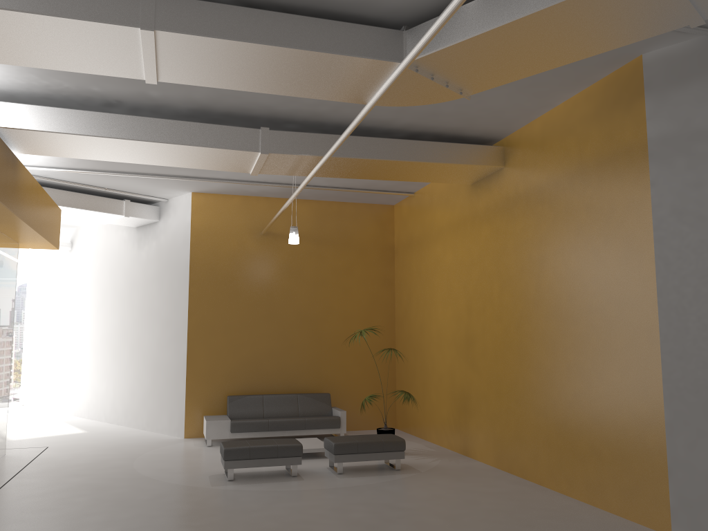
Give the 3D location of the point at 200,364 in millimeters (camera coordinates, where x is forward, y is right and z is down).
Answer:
(11187, -2794, 1810)

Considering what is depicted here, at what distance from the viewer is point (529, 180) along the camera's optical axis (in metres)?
7.81

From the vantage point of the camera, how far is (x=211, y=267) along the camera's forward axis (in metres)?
11.4

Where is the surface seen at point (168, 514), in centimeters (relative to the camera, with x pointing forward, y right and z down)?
(616, -187, 251)

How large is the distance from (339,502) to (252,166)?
430 centimetres

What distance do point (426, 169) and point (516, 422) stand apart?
140 inches

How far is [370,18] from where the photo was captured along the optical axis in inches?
209

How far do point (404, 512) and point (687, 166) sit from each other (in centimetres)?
430

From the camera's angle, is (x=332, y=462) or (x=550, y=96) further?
(x=332, y=462)

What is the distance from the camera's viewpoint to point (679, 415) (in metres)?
5.48

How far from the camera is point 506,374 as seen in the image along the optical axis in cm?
820

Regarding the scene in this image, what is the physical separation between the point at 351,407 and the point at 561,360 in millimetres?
5652

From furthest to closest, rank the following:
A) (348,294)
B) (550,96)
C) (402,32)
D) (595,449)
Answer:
(348,294)
(550,96)
(595,449)
(402,32)

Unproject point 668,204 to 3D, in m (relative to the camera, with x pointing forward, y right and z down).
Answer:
(5.69, 2.92, -0.57)

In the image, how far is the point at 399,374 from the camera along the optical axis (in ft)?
39.5

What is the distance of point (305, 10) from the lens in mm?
5177

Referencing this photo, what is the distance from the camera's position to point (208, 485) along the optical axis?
739cm

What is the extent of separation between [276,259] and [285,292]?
2.13 ft

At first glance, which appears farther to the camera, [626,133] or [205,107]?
[205,107]

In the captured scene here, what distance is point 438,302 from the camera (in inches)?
408

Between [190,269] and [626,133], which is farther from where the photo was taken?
[190,269]

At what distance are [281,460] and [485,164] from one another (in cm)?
475

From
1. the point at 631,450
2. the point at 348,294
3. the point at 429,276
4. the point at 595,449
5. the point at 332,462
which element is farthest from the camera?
the point at 348,294
